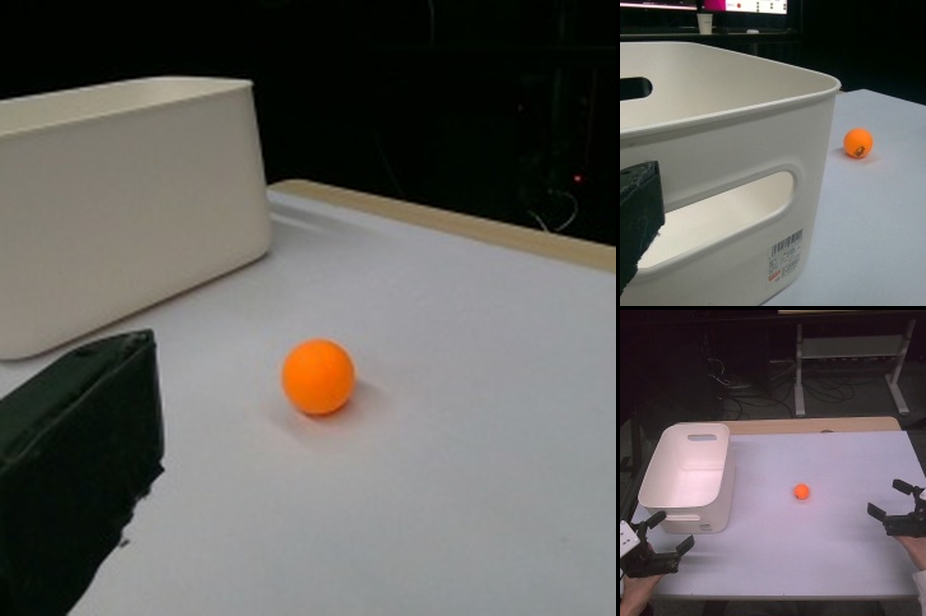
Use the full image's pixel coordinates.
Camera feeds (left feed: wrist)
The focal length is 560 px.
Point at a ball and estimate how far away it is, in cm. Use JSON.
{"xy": [317, 375], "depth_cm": 28.8}
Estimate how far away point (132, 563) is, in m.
0.233
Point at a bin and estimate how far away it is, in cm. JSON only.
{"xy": [75, 204], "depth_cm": 36.4}
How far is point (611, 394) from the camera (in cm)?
28.3
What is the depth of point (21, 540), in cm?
5.6
